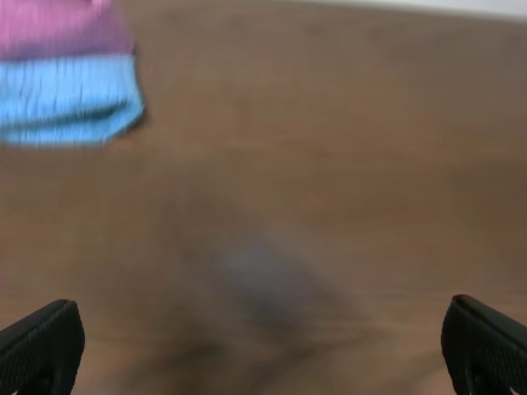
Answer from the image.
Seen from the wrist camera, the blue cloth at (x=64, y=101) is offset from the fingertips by 172 millimetres left.
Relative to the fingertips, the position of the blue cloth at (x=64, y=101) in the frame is higher.
